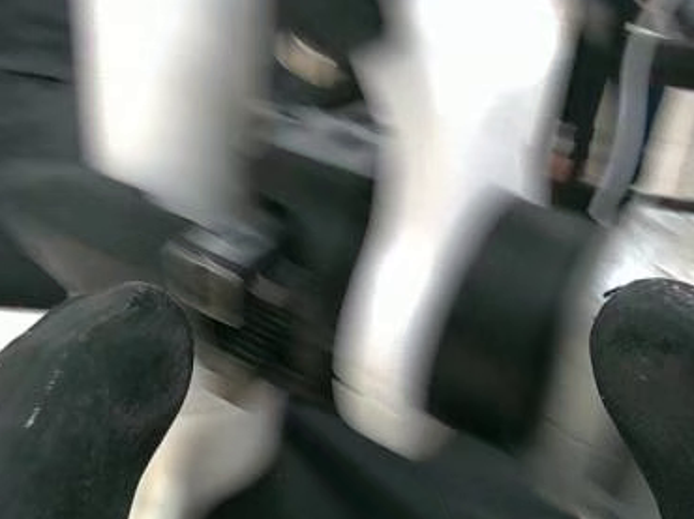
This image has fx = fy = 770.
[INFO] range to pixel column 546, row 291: 11.5 cm
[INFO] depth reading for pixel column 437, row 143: 11.5 cm
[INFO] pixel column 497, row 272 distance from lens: 11.7 cm
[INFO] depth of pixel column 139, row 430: 8.2 cm
